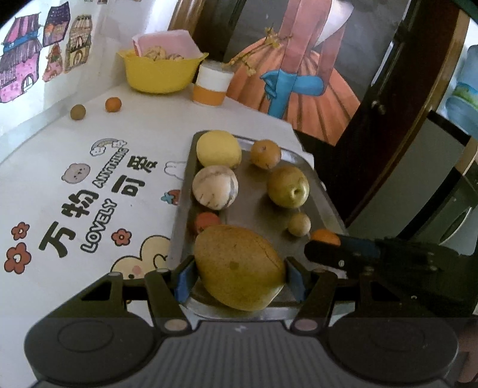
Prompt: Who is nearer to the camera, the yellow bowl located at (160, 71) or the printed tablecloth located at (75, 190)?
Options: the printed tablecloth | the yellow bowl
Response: the printed tablecloth

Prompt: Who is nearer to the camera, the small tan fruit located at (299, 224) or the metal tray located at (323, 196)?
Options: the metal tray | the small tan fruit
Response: the small tan fruit

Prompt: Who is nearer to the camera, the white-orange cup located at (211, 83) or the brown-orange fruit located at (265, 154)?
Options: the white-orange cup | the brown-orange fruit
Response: the brown-orange fruit

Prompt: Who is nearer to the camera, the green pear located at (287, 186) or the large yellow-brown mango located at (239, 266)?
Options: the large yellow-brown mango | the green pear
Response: the large yellow-brown mango

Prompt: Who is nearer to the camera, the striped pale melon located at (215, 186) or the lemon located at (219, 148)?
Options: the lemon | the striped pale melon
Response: the striped pale melon

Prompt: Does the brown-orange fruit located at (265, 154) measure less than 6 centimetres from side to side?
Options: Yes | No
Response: Yes

